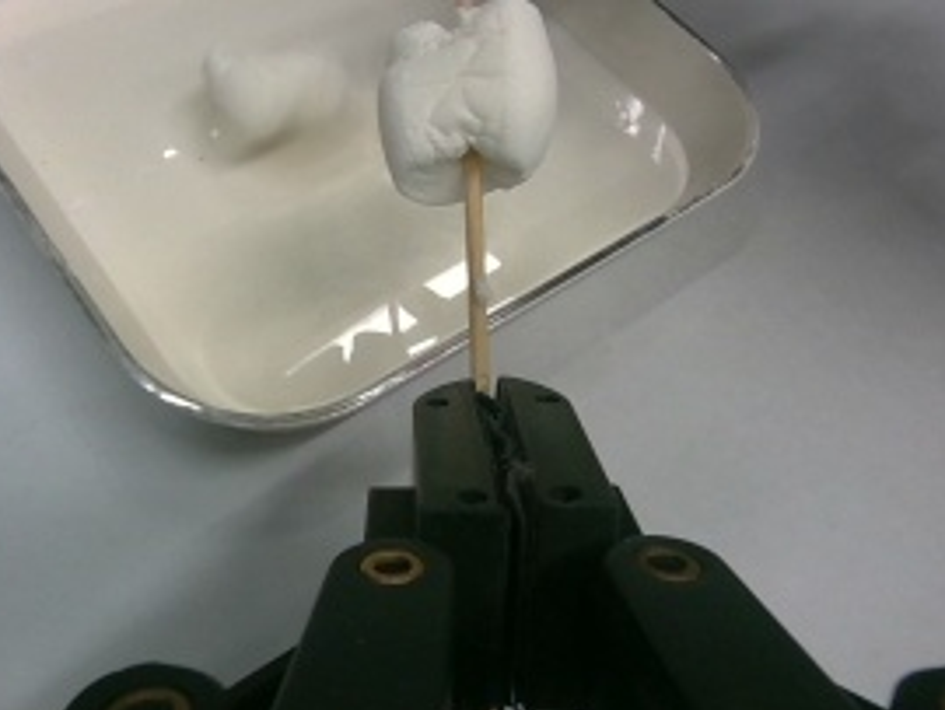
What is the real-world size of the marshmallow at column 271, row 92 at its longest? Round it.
~3 centimeters
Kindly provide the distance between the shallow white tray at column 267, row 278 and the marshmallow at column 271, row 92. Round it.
~5 centimeters
